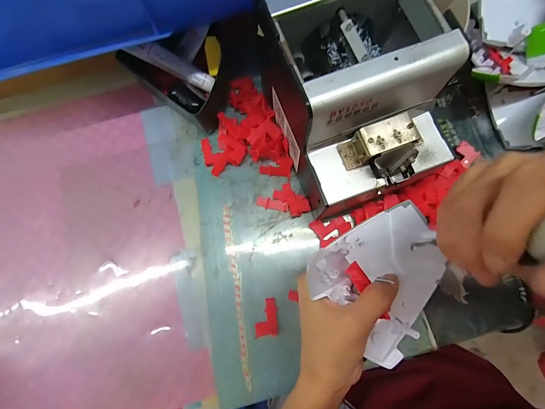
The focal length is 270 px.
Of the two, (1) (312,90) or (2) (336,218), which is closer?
(1) (312,90)

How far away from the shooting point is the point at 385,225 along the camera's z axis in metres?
0.215

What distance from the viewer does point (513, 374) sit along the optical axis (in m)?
1.001

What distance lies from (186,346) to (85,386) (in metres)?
0.111

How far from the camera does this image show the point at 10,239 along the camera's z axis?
318 millimetres

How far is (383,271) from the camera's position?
0.699ft

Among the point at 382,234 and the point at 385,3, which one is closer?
the point at 382,234

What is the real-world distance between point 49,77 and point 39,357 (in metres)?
0.332

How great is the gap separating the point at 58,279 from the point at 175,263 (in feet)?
0.436

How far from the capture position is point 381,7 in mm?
241

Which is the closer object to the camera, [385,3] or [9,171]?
[385,3]

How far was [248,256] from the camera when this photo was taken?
1.015 ft

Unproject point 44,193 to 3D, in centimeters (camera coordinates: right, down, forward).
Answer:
(-27.0, -1.2, 32.5)

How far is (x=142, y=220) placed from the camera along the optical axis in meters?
0.322

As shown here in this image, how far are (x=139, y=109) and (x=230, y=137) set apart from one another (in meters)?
0.131

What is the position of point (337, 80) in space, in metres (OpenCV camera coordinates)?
(0.045, -0.085, 0.189)

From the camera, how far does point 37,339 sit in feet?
0.992

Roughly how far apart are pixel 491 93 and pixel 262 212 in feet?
0.999

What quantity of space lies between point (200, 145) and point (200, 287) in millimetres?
167

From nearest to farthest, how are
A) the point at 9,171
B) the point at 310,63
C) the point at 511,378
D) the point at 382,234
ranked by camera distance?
1. the point at 382,234
2. the point at 310,63
3. the point at 9,171
4. the point at 511,378

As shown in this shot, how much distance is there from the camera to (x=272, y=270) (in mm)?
306

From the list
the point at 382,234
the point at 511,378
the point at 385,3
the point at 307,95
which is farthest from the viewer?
the point at 511,378

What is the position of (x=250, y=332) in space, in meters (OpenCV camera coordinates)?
(-0.024, 0.136, 0.292)
